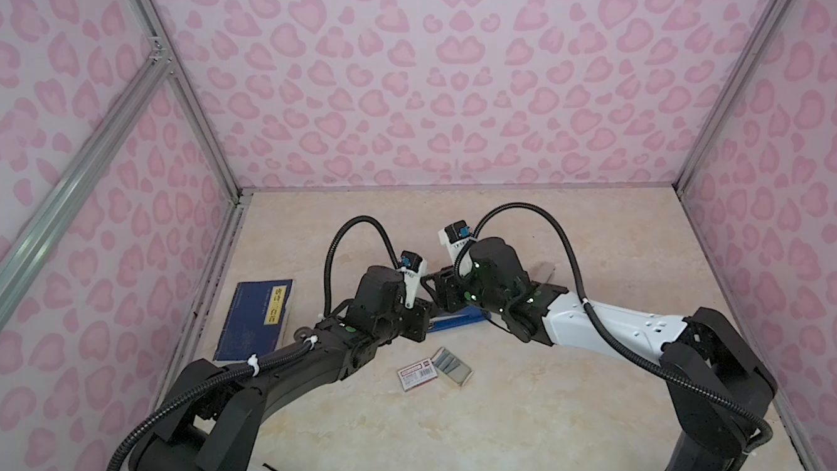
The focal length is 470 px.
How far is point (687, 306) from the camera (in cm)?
102.2
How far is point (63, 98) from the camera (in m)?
0.715
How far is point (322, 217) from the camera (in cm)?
118.1
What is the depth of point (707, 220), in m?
1.186
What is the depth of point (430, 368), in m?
0.912
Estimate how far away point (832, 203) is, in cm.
82.5
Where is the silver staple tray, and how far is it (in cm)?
(443, 358), 92.7 cm
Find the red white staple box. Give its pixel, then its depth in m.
(412, 376), 0.899 m
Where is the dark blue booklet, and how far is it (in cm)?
(254, 320), 97.4 cm
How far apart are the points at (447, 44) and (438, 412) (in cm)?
72.8
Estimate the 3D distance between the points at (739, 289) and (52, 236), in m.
1.304
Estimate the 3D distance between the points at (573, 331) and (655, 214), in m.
0.718
